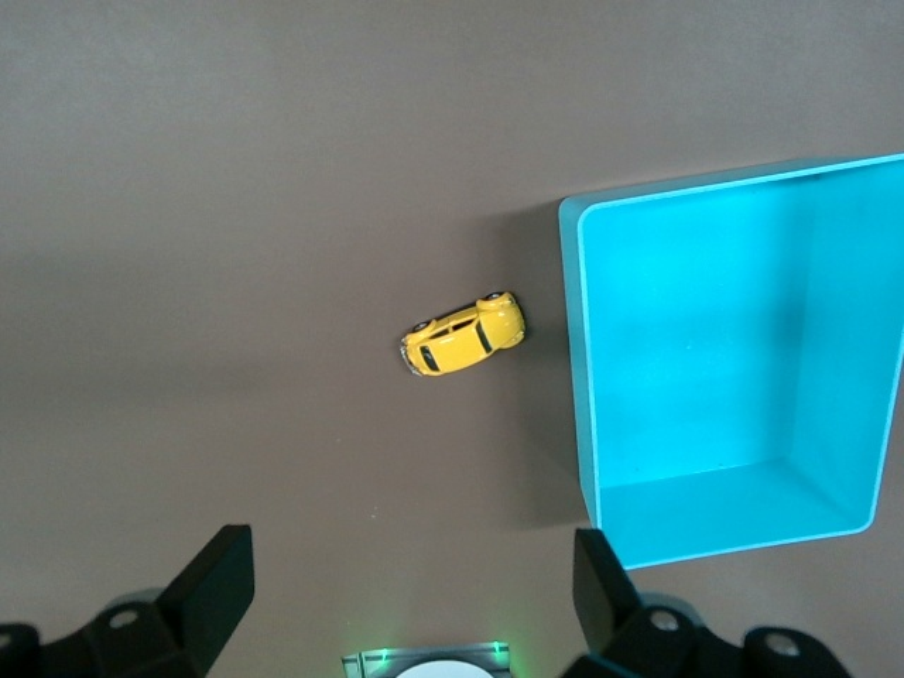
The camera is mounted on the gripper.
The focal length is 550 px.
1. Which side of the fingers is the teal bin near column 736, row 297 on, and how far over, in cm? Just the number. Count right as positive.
27.0
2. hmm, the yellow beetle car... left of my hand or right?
right
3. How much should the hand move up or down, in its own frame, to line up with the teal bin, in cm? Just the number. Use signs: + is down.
-6.1
